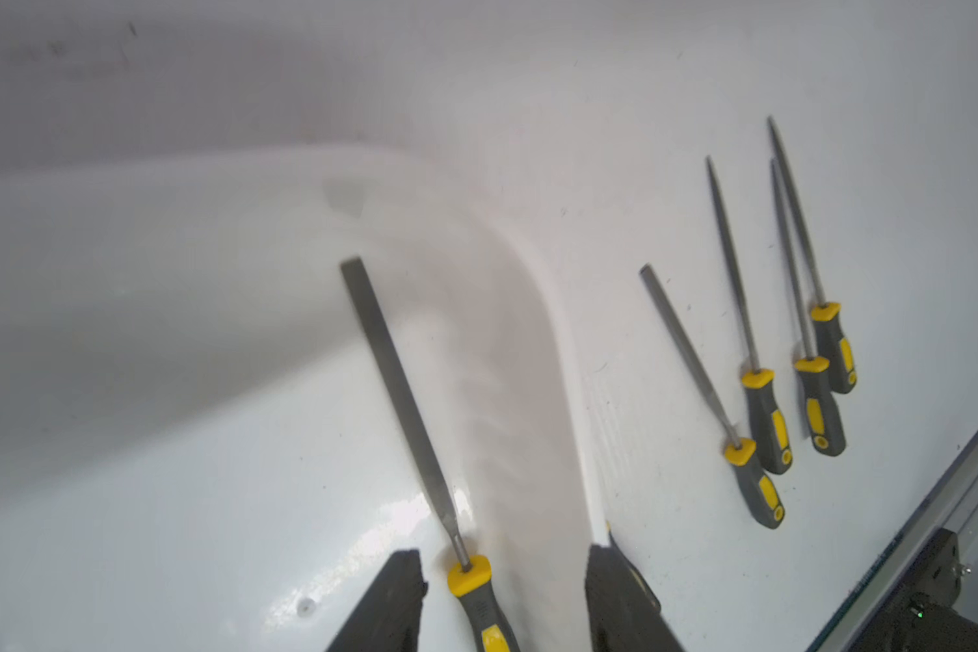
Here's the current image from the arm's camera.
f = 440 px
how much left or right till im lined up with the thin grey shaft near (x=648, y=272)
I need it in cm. Right by 9.1 cm
